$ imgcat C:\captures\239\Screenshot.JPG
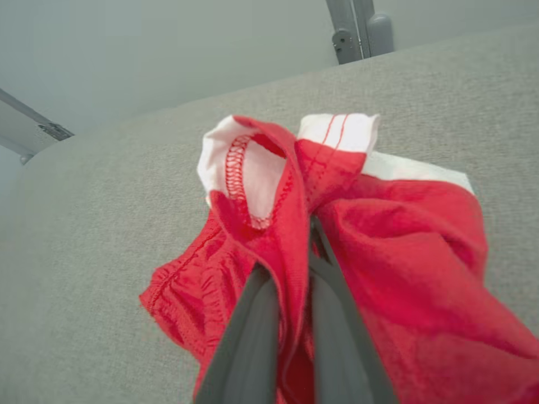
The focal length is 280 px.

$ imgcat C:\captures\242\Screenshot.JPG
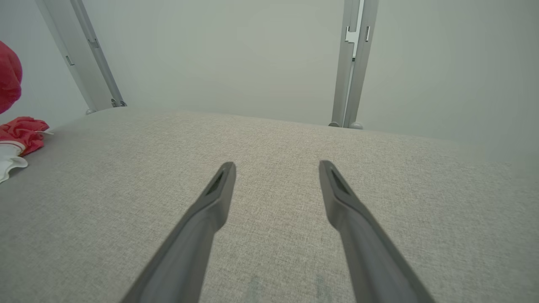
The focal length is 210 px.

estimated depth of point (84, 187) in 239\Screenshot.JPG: 13.8 in
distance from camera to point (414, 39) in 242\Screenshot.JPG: 19.2 in
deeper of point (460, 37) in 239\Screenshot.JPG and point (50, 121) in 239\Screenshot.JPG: point (50, 121) in 239\Screenshot.JPG
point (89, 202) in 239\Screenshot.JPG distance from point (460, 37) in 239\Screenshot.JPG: 16.5 in
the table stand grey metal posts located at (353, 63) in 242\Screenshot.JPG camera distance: 22.2 in
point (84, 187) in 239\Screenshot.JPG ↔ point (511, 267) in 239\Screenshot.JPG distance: 16.5 in
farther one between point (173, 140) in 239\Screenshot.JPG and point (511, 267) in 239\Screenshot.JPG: point (173, 140) in 239\Screenshot.JPG
